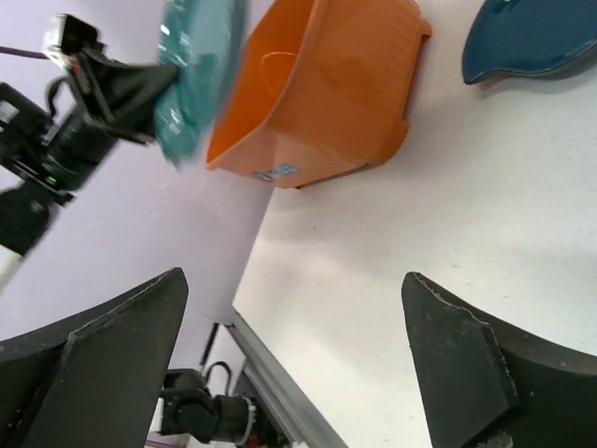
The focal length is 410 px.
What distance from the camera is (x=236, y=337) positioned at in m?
0.79

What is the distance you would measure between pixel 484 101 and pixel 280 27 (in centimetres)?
42.3

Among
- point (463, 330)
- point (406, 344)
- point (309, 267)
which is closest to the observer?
point (463, 330)

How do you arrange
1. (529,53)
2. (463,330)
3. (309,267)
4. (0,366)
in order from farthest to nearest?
(309,267) > (529,53) > (463,330) > (0,366)

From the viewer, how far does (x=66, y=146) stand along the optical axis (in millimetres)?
433

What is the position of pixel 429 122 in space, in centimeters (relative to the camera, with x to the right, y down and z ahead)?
(15.4, -11.9, 47.1)

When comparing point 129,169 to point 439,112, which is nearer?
point 439,112

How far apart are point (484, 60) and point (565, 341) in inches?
10.24

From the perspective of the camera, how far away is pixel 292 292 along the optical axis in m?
0.64

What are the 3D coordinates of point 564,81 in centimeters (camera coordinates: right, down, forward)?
(21.9, -11.8, 32.5)

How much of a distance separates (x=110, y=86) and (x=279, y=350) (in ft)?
1.36

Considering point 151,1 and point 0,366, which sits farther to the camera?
point 151,1

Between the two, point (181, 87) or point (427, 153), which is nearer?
point (181, 87)

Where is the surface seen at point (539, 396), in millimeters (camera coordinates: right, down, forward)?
(38, 27, 61)

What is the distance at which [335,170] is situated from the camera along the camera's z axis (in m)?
0.57

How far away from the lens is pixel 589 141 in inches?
11.37

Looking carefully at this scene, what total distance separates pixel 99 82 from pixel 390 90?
316mm

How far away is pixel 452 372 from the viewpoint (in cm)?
9.7

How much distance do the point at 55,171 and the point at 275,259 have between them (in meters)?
0.39

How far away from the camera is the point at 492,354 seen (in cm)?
7.7

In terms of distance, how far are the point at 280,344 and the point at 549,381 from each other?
1.893 feet

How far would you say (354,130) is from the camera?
475 millimetres

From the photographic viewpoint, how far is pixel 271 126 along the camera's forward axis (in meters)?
0.45
